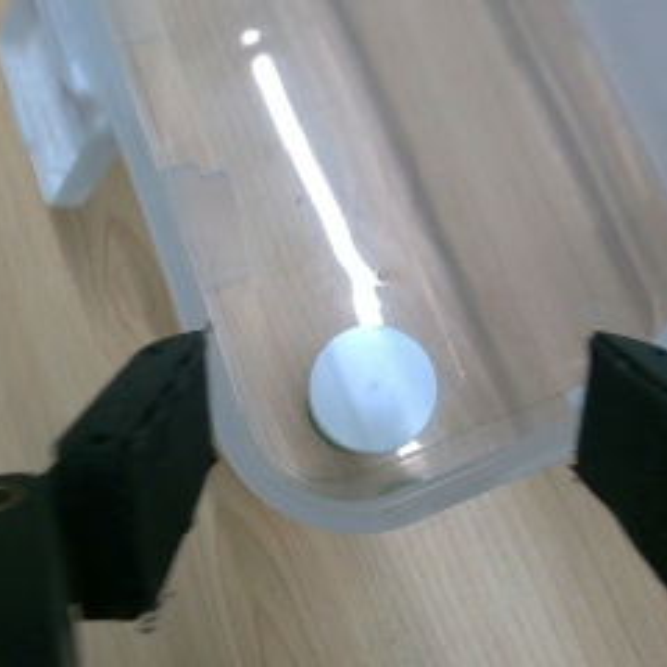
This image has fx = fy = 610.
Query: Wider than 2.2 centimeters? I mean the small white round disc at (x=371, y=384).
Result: Yep
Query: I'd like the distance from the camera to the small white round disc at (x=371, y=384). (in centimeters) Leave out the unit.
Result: 18.9
